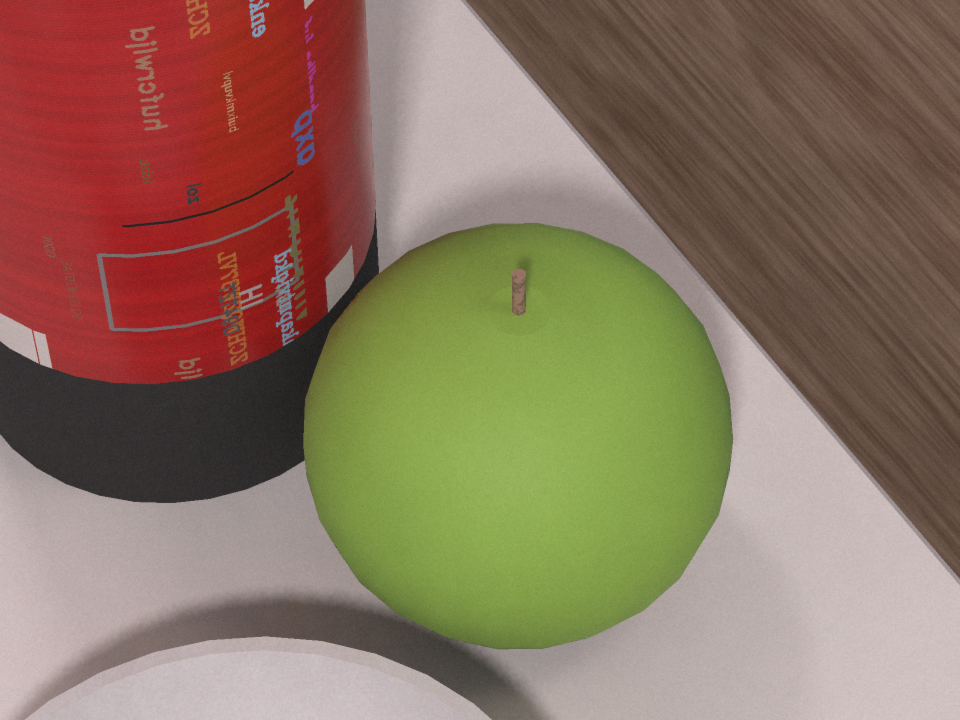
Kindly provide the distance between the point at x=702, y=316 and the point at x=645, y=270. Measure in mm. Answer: 78
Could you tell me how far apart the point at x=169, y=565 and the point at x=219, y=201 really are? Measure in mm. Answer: 92
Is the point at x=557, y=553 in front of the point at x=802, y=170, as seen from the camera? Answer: Yes
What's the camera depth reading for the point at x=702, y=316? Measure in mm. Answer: 594
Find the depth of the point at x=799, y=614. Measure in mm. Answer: 546
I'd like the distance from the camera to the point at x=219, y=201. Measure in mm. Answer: 497
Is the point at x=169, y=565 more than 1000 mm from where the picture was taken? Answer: No
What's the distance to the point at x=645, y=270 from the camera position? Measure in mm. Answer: 518
